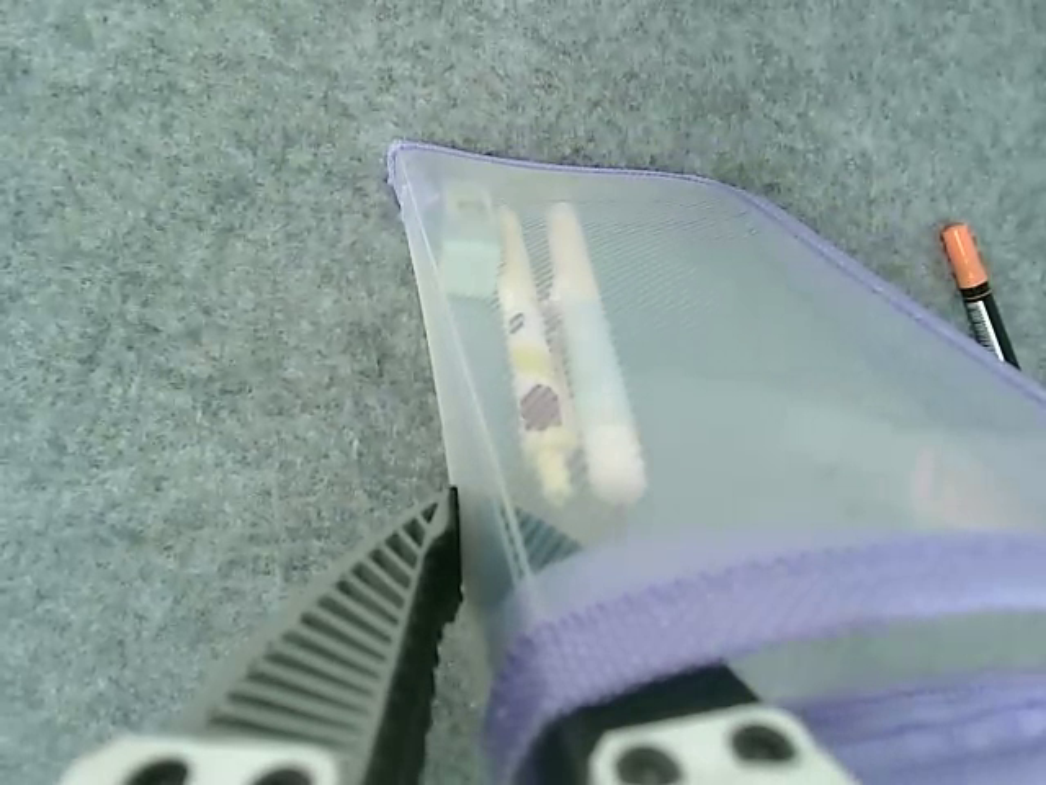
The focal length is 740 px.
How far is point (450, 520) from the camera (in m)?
0.129
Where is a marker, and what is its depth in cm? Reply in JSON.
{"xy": [986, 319], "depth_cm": 30.7}
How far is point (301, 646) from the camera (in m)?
0.090
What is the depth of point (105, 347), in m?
0.239
